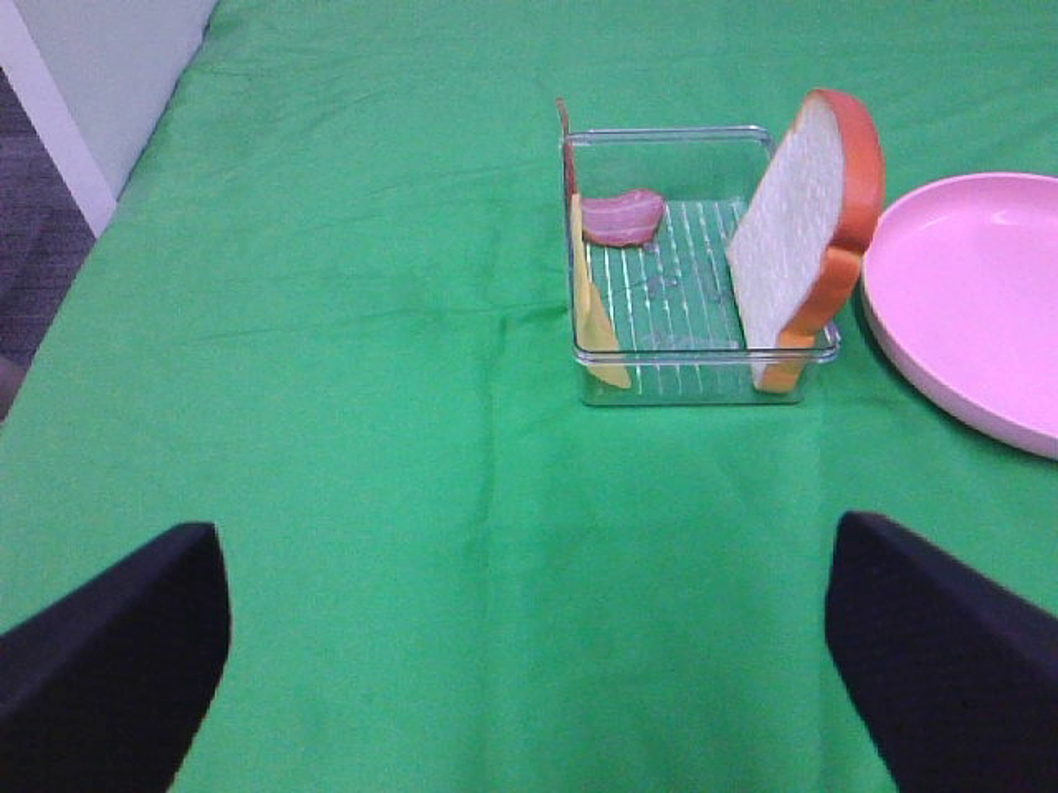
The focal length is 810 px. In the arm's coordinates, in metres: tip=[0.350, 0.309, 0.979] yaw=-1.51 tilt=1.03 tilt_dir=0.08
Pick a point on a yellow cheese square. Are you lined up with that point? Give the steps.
Yellow cheese square: pixel (590, 306)
Where the gripper would land if lowered straight down: below the picture
Error right in the picture: about 0.033 m
Error up in the picture: about 0.232 m
Picture right, in the arm's axes = (cos(yaw), sin(yaw)) = (cos(-1.51), sin(-1.51)) = (0.061, -0.998)
Picture up, in the arm's axes = (-sin(yaw), cos(yaw)) = (0.998, 0.061)
Move = error right * picture right + error up * picture up = 0.033 * (0.061, -0.998) + 0.232 * (0.998, 0.061) = (0.234, -0.019) m
Target = tip + move = (0.350, 0.309) + (0.234, -0.019) = (0.584, 0.290) m
Length of the move = sqrt(0.234^2 + (-0.019)^2) = 0.235 m
Lined up (within 0.02 m)? 0.235 >= 0.02, so no
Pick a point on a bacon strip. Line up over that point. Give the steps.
Bacon strip: pixel (624, 215)
Where the gripper would land if lowered straight down: below the picture
Error right in the picture: about 0.065 m
Error up in the picture: about 0.355 m
Picture right, in the arm's axes = (cos(yaw), sin(yaw)) = (cos(-1.51), sin(-1.51)) = (0.061, -0.998)
Picture up, in the arm's axes = (-sin(yaw), cos(yaw)) = (0.998, 0.061)
Move = error right * picture right + error up * picture up = 0.065 * (0.061, -0.998) + 0.355 * (0.998, 0.061) = (0.358, -0.043) m
Target = tip + move = (0.350, 0.309) + (0.358, -0.043) = (0.708, 0.266) m
Length of the move = sqrt(0.358^2 + (-0.043)^2) = 0.361 m
Already lined up (within 0.02 m)? 0.361 >= 0.02, so no
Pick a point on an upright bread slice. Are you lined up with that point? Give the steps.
Upright bread slice: pixel (802, 215)
Where the gripper would land if lowered straight down: below the picture
Error right in the picture: about 0.136 m
Error up in the picture: about 0.255 m
Picture right, in the arm's axes = (cos(yaw), sin(yaw)) = (cos(-1.51), sin(-1.51)) = (0.061, -0.998)
Picture up, in the arm's axes = (-sin(yaw), cos(yaw)) = (0.998, 0.061)
Move = error right * picture right + error up * picture up = 0.136 * (0.061, -0.998) + 0.255 * (0.998, 0.061) = (0.263, -0.120) m
Target = tip + move = (0.350, 0.309) + (0.263, -0.120) = (0.613, 0.189) m
Length of the move = sqrt(0.263^2 + (-0.120)^2) = 0.289 m
Lined up (within 0.02 m)? 0.289 >= 0.02, so no
